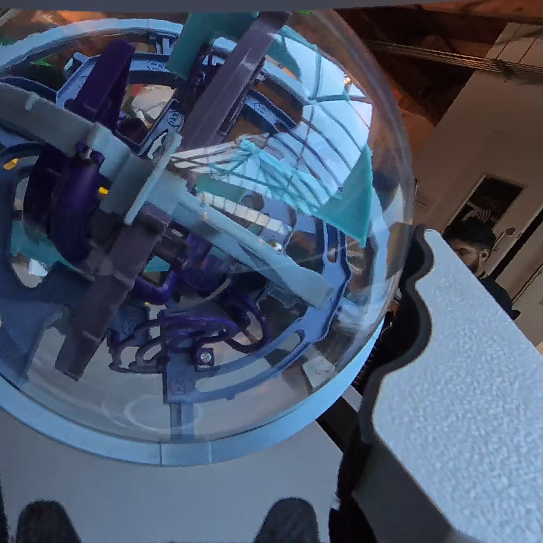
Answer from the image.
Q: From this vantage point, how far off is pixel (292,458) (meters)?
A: 0.452 meters
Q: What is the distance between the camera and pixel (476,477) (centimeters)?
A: 7.2 centimeters
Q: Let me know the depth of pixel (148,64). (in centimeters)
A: 11.0 centimeters
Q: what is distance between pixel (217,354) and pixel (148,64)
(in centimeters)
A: 7.2 centimeters
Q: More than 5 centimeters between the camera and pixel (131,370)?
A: yes
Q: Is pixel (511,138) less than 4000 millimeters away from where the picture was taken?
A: no
